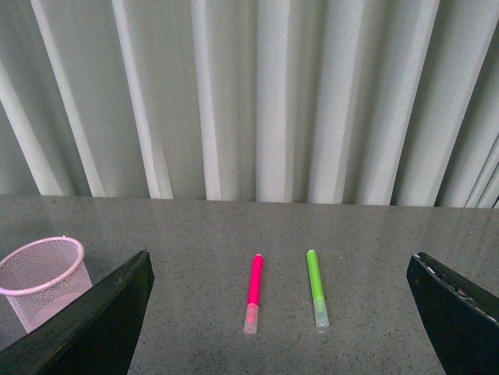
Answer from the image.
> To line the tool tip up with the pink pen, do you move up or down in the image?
Down.
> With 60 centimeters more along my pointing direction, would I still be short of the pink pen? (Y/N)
N.
